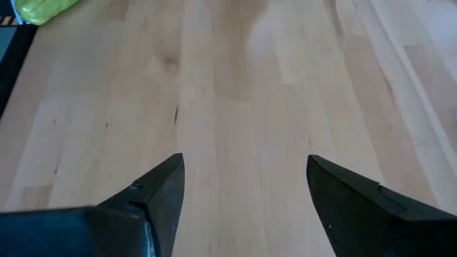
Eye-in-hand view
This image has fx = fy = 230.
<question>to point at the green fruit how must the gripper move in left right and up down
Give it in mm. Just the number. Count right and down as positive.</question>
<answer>[-305, -102]</answer>
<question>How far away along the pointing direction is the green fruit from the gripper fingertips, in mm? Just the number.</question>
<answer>297</answer>
